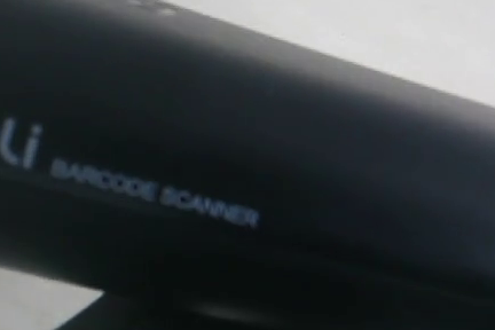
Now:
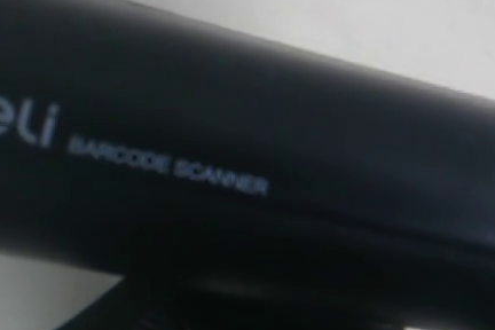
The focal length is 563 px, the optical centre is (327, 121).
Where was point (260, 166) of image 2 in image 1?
moved
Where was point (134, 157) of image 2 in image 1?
moved
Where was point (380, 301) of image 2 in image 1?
moved
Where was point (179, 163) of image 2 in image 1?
moved
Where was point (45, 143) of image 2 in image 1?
moved
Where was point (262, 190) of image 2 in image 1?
moved
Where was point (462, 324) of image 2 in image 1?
on the gripper
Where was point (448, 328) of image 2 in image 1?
on the gripper
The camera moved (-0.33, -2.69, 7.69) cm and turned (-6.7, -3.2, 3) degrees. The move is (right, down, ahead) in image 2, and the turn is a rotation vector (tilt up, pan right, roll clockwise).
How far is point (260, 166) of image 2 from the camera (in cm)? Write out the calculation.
Same point in image 1: it moved, so can't triangulate
Depth by eye ≈ 7.1 cm
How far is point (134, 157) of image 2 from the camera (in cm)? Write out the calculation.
Same point in image 1: it moved, so can't triangulate
Depth by eye ≈ 6.8 cm
